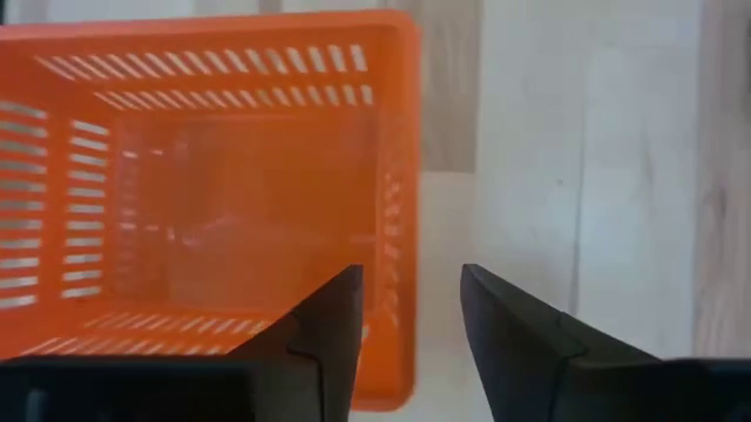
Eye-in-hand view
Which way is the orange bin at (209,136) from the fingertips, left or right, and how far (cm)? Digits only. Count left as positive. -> 8.7
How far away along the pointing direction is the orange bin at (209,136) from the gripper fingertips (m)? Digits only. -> 0.079
